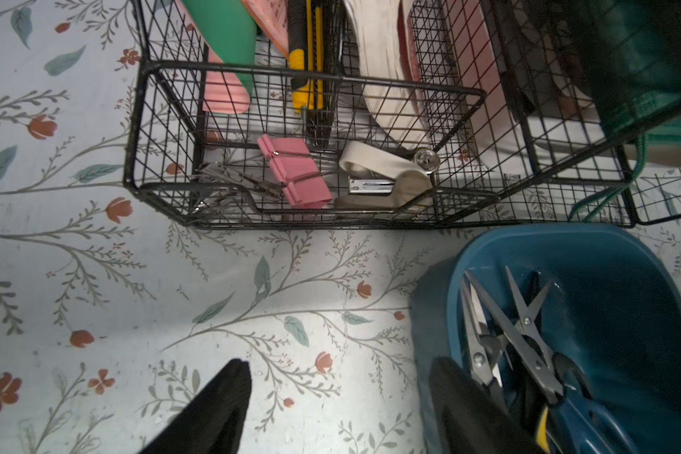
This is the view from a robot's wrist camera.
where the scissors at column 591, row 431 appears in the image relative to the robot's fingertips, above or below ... Below
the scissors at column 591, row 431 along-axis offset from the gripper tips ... 1.8cm
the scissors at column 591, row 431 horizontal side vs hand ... Right
